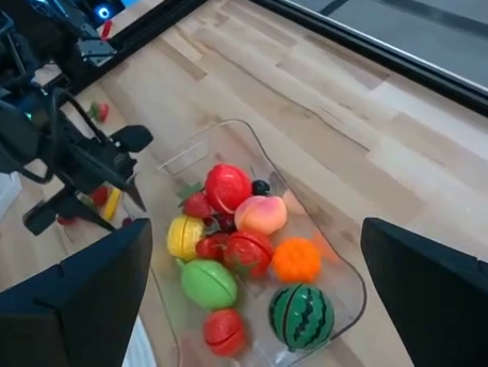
Measured against the claw, the striped dark green ball lies right.
In the wrist camera image, the vertical offset of the striped dark green ball from the gripper's pointing line is 0.17 m down.
From the lens, the striped dark green ball is about 0.31 m away.
